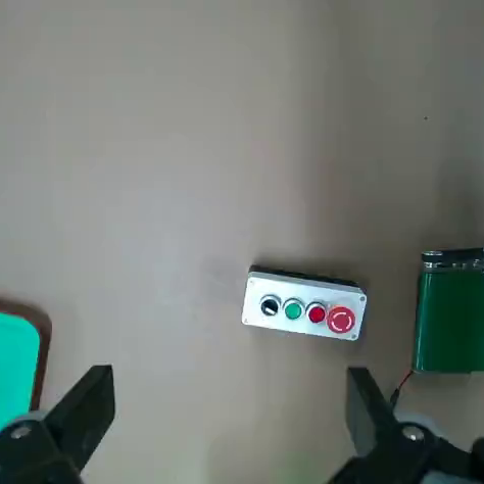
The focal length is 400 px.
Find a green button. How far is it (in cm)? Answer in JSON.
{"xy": [294, 310], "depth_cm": 55.1}
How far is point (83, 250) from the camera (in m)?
0.61
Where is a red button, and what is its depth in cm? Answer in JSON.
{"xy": [341, 318], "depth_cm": 54.2}
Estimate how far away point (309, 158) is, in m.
0.59
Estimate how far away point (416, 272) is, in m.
0.62
